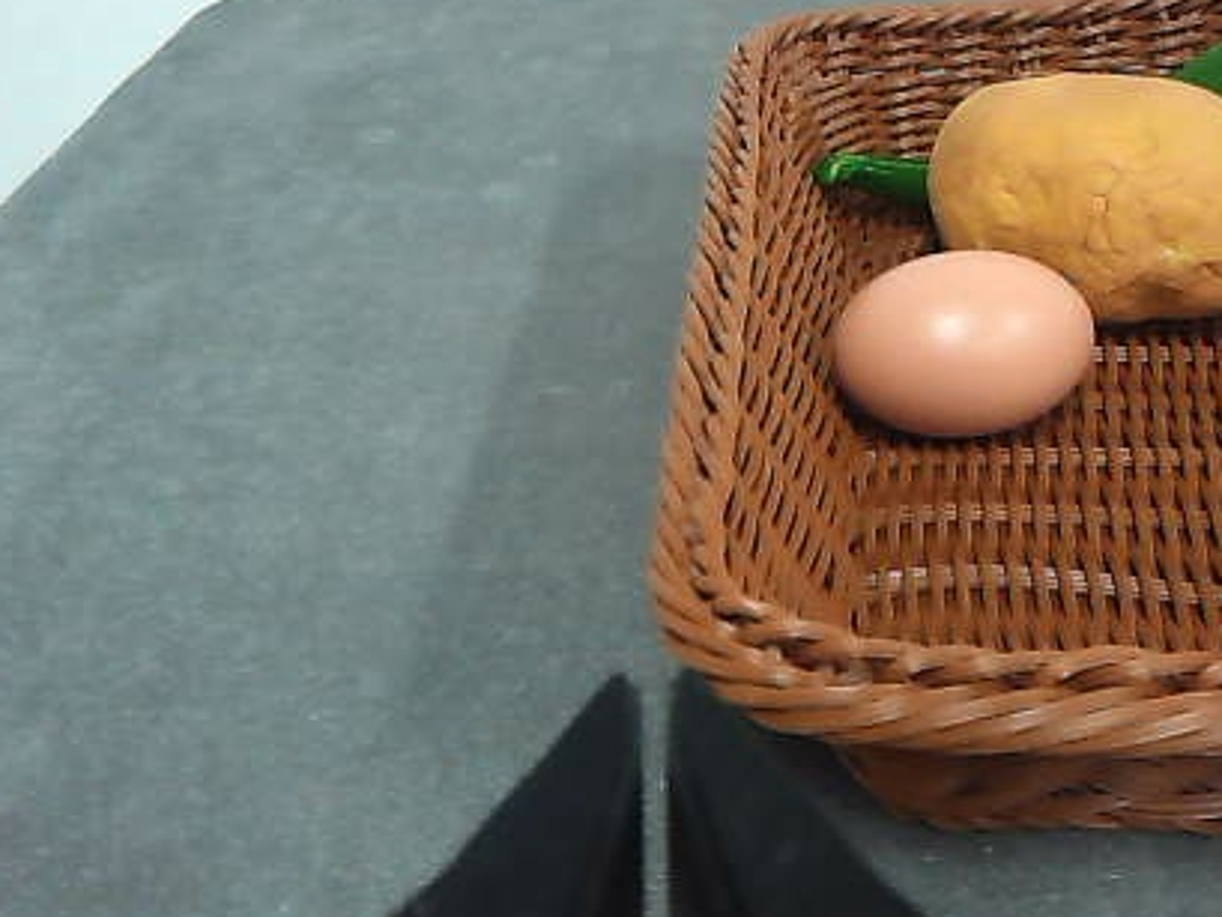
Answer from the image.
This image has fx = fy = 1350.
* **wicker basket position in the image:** <751, 598>
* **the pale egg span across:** 2.4 inches.
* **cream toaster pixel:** Not in this picture.
